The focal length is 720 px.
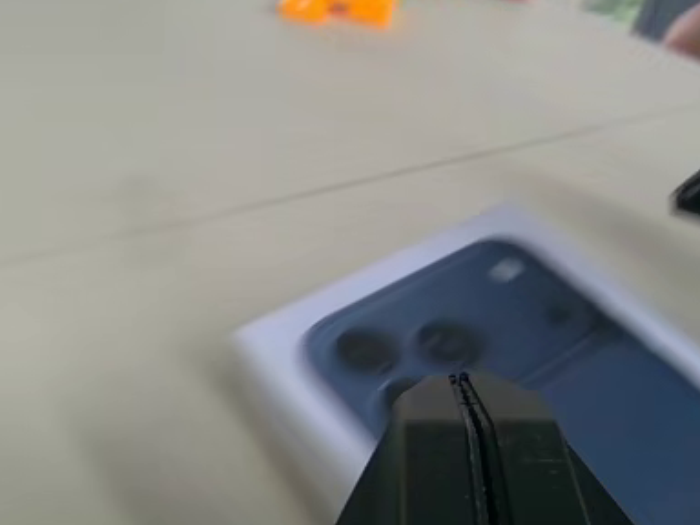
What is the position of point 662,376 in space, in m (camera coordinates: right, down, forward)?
(0.079, 0.029, 0.174)

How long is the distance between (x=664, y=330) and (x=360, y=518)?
0.14 metres

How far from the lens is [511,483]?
6.6 cm

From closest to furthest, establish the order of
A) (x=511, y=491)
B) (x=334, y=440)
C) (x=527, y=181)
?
(x=511, y=491) < (x=334, y=440) < (x=527, y=181)

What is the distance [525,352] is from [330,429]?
2.15 inches

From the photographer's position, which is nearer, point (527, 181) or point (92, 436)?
point (92, 436)

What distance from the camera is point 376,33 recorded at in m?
0.52

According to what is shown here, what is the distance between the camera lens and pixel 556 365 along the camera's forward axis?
0.18 metres

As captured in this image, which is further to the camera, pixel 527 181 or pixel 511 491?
pixel 527 181

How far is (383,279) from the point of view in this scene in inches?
7.80

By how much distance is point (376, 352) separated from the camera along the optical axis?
17.9 cm

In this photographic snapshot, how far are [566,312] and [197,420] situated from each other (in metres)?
0.10

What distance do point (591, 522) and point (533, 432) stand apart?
1.2 centimetres

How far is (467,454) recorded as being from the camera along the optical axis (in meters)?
0.07

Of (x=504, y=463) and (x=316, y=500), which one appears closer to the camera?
(x=504, y=463)

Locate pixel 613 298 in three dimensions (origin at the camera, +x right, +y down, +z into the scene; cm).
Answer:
(7.3, 1.0, 19.5)

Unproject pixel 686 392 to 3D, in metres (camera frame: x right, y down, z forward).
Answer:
(0.083, 0.032, 0.171)

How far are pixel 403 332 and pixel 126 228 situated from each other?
0.13m

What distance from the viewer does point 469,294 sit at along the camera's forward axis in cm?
19.6

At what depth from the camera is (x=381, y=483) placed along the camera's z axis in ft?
0.23

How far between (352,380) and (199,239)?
118 mm

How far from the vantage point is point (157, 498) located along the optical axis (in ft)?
0.56

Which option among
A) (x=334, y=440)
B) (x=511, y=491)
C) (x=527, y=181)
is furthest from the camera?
(x=527, y=181)
